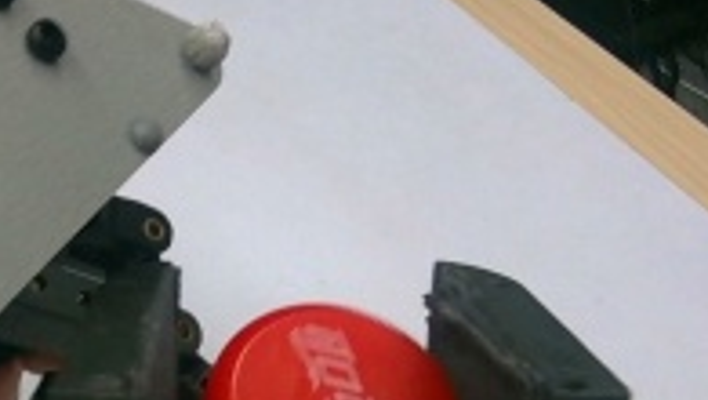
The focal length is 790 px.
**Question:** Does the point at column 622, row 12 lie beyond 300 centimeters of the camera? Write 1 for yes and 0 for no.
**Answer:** 0

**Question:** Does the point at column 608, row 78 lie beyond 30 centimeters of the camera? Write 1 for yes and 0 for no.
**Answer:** 1

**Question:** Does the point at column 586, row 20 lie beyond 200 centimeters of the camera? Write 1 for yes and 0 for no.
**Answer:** 0

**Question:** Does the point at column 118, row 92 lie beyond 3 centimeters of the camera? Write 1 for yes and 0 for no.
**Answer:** 1

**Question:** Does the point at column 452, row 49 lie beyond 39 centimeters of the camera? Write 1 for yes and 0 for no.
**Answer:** 1

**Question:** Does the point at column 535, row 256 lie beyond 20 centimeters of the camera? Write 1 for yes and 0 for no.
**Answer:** 1

